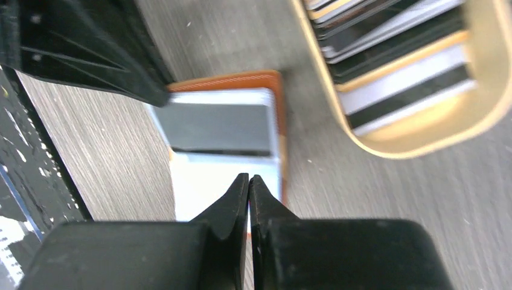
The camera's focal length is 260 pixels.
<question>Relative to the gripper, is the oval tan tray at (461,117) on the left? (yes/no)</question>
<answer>no</answer>
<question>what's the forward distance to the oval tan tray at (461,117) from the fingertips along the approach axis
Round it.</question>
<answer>Estimated 5 cm.</answer>
